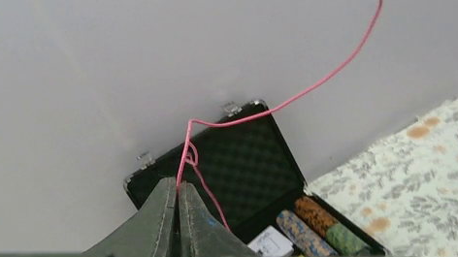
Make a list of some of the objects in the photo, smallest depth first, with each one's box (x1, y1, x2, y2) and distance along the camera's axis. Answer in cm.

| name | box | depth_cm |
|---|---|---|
| green cylindrical object | [326, 223, 370, 256] | 61.3 |
| grey blue cylindrical object | [277, 210, 338, 257] | 63.0 |
| brown cylindrical object | [294, 196, 339, 239] | 68.1 |
| black open case | [125, 101, 388, 256] | 72.6 |

